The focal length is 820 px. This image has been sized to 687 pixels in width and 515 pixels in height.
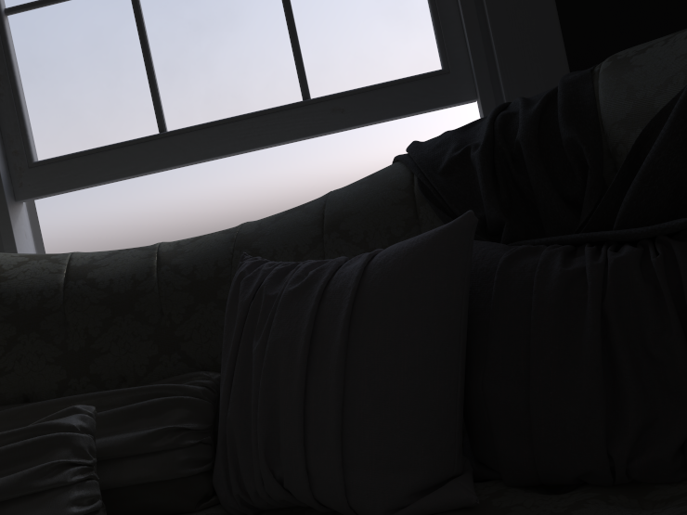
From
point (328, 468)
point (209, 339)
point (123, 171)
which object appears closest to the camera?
point (328, 468)

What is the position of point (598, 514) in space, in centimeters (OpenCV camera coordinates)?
(34, 34, 110)

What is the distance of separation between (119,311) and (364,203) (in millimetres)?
566

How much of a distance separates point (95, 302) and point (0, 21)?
3.62ft

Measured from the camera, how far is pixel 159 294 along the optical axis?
1.76 meters

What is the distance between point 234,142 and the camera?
91.7 inches

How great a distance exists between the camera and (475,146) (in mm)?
1627

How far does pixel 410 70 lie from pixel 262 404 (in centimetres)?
126

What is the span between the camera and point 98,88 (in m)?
2.39

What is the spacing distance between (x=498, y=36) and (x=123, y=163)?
1.10m

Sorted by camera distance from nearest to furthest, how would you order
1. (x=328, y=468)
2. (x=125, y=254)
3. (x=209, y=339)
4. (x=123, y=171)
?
(x=328, y=468), (x=209, y=339), (x=125, y=254), (x=123, y=171)

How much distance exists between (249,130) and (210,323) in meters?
0.80

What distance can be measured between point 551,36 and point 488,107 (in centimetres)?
24

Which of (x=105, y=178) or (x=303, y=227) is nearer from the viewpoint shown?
(x=303, y=227)

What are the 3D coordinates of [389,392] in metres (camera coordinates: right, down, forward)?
(0.07, 0.21, 1.26)

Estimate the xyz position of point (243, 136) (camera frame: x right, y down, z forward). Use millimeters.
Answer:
(-283, -342, 2327)

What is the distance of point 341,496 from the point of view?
125cm

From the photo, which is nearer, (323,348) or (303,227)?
(323,348)

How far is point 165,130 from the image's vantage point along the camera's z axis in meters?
2.37

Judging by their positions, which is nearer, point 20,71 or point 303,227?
point 303,227

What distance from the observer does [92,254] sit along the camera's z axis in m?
1.91

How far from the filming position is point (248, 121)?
232 centimetres

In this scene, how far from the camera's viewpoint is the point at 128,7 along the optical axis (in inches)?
93.3
